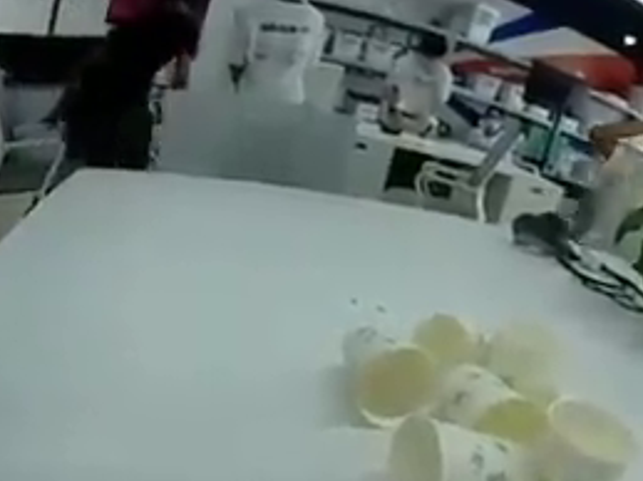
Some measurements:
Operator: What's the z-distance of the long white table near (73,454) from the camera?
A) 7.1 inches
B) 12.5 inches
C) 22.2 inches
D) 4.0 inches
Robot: B
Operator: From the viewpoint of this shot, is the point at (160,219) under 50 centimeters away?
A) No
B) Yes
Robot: A
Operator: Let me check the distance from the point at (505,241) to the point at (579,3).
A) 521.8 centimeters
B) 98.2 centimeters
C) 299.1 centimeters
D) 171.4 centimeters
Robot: A
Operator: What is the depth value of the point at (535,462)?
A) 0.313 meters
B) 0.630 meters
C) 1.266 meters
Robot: A
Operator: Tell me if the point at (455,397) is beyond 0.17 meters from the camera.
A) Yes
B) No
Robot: A
